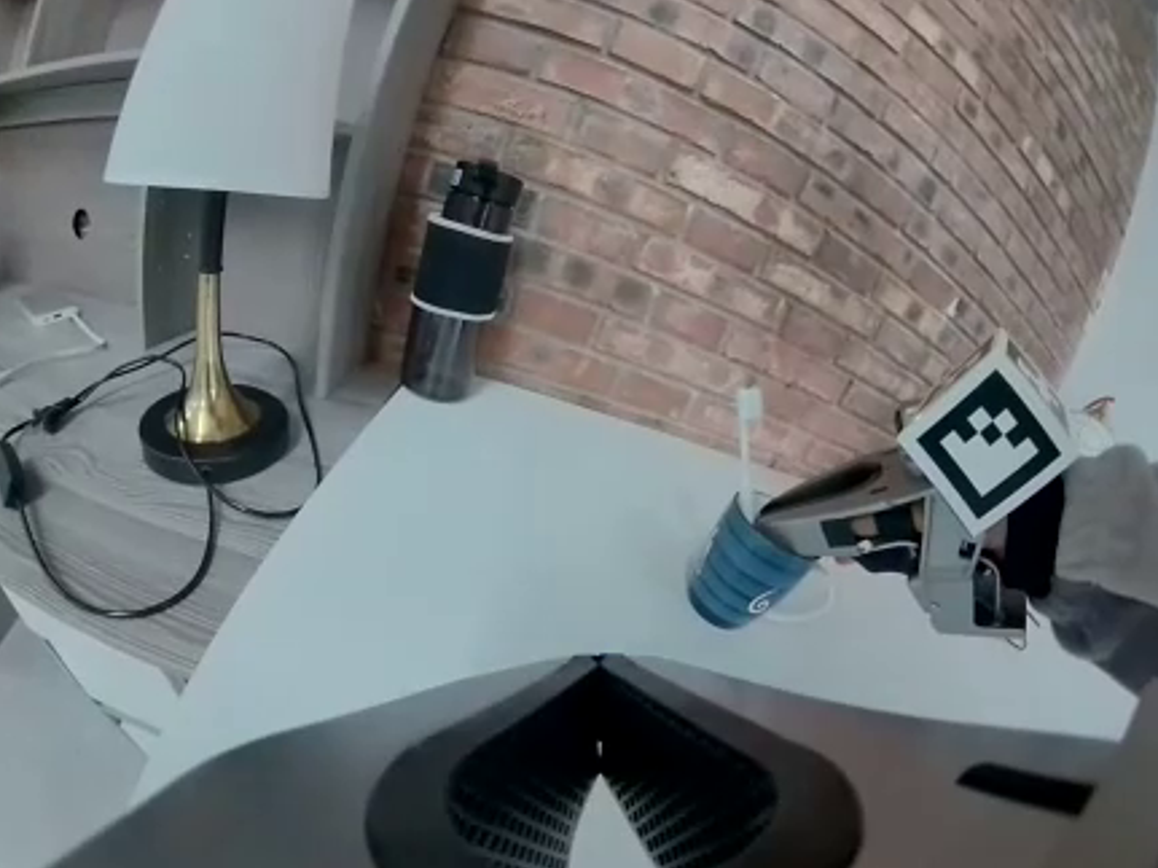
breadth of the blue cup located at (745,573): 2.4 inches
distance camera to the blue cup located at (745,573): 10.4 inches
